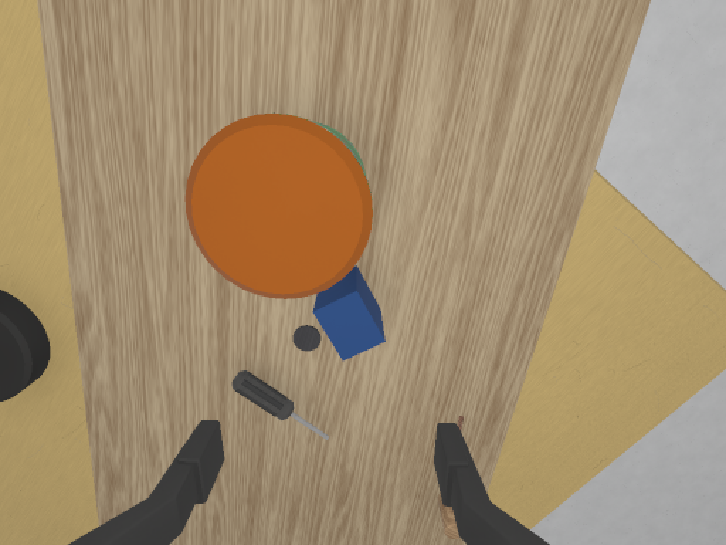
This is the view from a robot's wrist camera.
(1) Estimate the camera's range to the can at (x=280, y=205).
(A) 6.8 centimeters
(B) 3.1 centimeters
(C) 32.7 centimeters
(D) 14.9 centimeters
Solution: (D)
(2) Determine the additional camera distance of the cylinder at (x=448, y=520) over the block at (x=350, y=315).
(A) 8.6 centimeters
(B) 4.3 centimeters
Solution: (A)
(3) How far off is the screwdriver at (x=268, y=399) from whoever took this picture?
(A) 15.7 centimeters
(B) 29.1 centimeters
(C) 100.2 centimeters
(D) 54.0 centimeters
Solution: (B)
(4) Please estimate how far the can at (x=280, y=205) lies from the cylinder at (x=448, y=520).
(A) 30.6 centimeters
(B) 6.9 centimeters
(C) 64.2 centimeters
(D) 14.6 centimeters
Solution: (A)
(5) So how far is the spot at pixel (x=535, y=320) from the block at (x=350, y=315)?
(A) 14.8 centimeters
(B) 10.2 centimeters
Solution: (A)
(6) How much is the distance from the coin at (x=306, y=338) to the screwdriver at (x=268, y=399)?
(A) 5.4 centimeters
(B) 14.1 centimeters
(C) 8.8 centimeters
Solution: (A)
(7) Of the spot at pixel (x=560, y=142) and the coin at (x=306, y=338), which one is farther from the camera?
(A) the coin at (x=306, y=338)
(B) the spot at pixel (x=560, y=142)
Solution: (A)
(8) I wonder if the spot at pixel (x=535, y=320) is further away from the camera than the spot at pixel (x=197, y=486).
(A) Yes
(B) No
Solution: (A)
